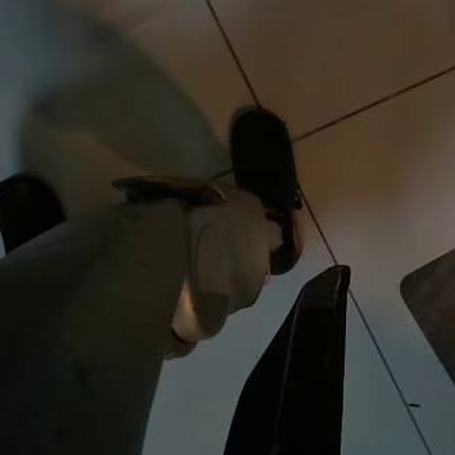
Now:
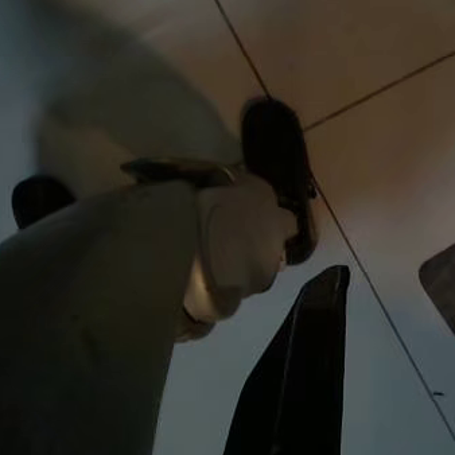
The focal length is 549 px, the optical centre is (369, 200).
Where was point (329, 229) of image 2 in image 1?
[313, 240]
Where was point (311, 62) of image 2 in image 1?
[303, 74]
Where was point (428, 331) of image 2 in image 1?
[407, 343]
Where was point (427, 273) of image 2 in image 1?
[408, 287]
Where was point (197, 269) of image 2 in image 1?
[186, 290]
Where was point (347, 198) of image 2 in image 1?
[333, 209]
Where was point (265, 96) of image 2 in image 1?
[256, 105]
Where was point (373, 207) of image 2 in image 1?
[358, 220]
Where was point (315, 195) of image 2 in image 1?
[301, 206]
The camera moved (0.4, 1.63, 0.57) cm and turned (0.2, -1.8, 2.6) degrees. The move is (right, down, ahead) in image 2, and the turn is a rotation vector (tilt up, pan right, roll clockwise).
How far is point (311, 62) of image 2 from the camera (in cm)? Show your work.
Match in image 1: (303, 74)
Lens distortion: small
Without the rotation = (303, 74) rotated by (-0.2, 1.8, -2.6) degrees = (315, 79)
Shift in y = 79 - 62 = 17 px
Pixels from centre = 79 - 200 = -121 px
Depth = (focal length * move down - pixels from centre * move ahead) / shift = (549 * 1.63 - (-121) * 0.57) / 17 = (894.87 - (-68.97)) / 17 = 963.84 / 17 = 56.7 cm
